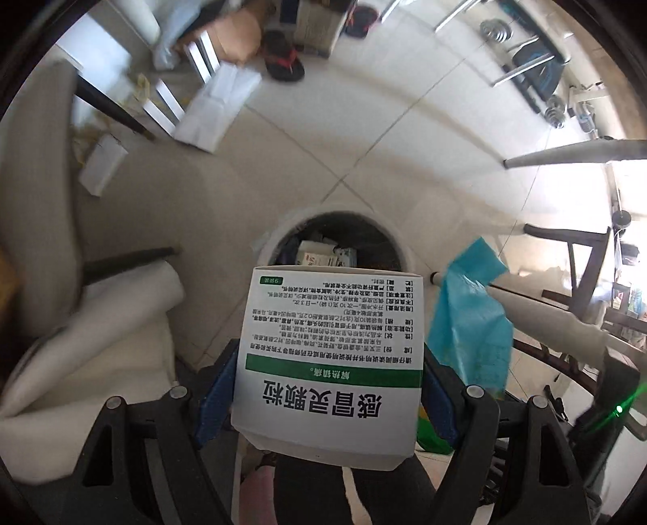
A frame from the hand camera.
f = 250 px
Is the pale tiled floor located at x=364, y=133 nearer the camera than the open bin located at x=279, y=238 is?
No
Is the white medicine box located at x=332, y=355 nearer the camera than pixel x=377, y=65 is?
Yes
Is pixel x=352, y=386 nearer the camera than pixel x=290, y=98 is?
Yes
